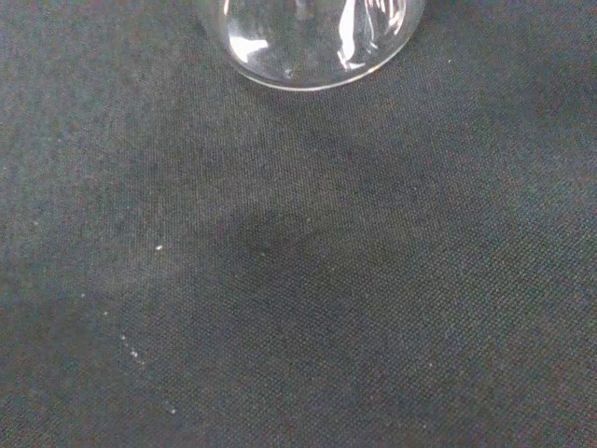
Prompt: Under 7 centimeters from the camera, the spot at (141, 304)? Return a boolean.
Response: false

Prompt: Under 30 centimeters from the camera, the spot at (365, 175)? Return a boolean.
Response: true

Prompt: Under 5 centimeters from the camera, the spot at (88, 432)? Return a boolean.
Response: false

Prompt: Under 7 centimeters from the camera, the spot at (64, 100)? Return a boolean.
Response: false

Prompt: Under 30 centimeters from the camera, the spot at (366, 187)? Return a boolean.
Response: true

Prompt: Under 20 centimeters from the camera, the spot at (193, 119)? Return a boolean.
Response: true

